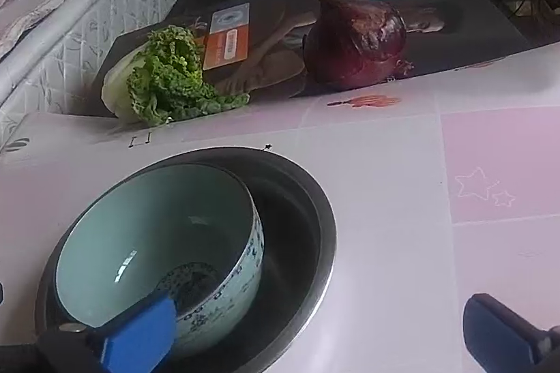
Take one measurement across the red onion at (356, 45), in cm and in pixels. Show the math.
True size ~ 8.9 cm
Endpoints: (307, 34), (400, 55)
Size in pixels = sqrt((400 - 307)**2 + (55 - 34)**2) = 95 px
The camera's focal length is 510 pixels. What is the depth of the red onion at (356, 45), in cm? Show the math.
Distance = focal length * true size / size in pixels = 510 * 8.9 / 95 = 47.8 cm
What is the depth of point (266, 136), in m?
0.38
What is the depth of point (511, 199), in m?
0.29
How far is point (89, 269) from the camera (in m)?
0.26
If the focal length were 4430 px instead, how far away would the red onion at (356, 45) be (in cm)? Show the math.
Distance = focal length * true size / size in pixels = 4430 * 8.9 / 95 = 415.0 cm
